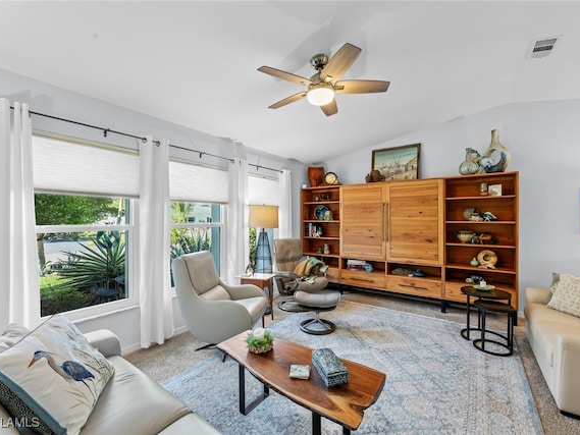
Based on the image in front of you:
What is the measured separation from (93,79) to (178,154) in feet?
3.59

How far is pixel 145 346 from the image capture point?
2810mm

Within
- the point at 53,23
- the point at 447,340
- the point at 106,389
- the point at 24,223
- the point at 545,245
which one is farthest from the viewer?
the point at 545,245

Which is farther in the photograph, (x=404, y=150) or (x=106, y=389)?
(x=404, y=150)

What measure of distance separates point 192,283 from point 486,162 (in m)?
3.86

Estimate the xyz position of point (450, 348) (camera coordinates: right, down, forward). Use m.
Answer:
(1.59, 1.30, 2.70)

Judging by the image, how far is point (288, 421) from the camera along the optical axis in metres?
1.78

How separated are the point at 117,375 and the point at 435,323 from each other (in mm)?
3299

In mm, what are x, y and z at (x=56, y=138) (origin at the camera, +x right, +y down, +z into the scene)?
(-1915, -654, 2307)

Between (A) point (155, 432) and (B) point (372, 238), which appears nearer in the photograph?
(A) point (155, 432)

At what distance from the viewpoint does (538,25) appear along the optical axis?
6.72 ft

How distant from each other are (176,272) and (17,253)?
1.12 meters

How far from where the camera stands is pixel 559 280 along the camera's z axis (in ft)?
8.75

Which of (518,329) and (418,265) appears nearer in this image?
(518,329)

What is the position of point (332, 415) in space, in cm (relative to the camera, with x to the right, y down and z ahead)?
(20, 90, 125)

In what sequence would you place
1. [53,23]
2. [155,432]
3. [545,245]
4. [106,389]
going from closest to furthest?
1. [155,432]
2. [106,389]
3. [53,23]
4. [545,245]

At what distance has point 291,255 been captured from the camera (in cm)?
447

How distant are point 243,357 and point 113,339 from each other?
2.81 feet

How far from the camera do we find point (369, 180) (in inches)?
179

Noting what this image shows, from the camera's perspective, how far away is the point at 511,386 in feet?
6.85

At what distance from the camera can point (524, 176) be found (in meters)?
3.57

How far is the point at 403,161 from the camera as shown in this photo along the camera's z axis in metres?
4.46

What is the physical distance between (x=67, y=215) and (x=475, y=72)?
162 inches
